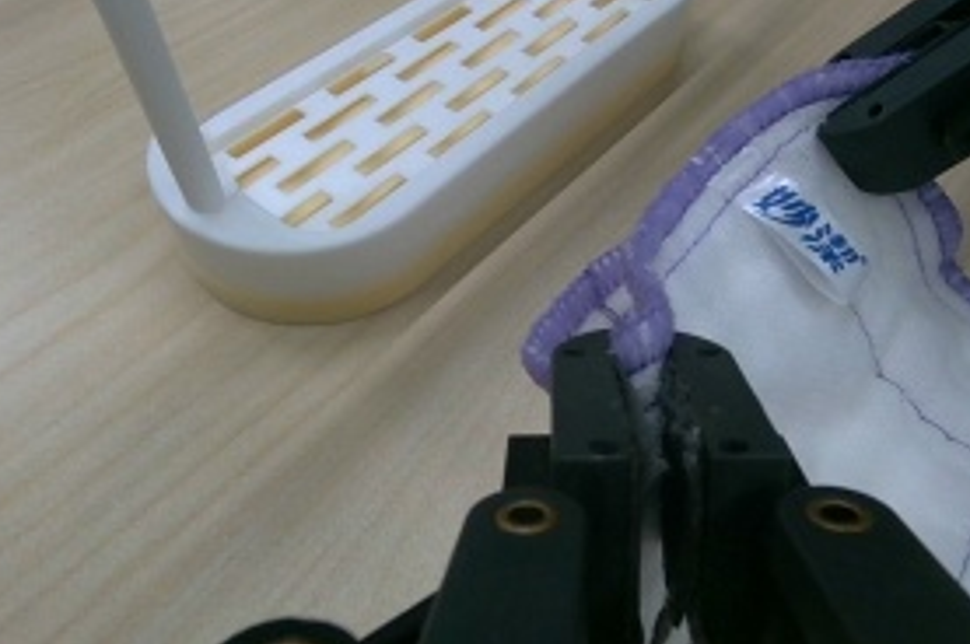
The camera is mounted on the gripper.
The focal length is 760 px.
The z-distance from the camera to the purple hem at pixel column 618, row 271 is 11.9 centimeters.
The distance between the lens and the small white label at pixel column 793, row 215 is 13.2 centimeters.
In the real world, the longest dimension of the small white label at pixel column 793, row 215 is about 2.5 centimeters.
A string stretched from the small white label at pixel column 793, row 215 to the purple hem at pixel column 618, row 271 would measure 3.5 centimeters.
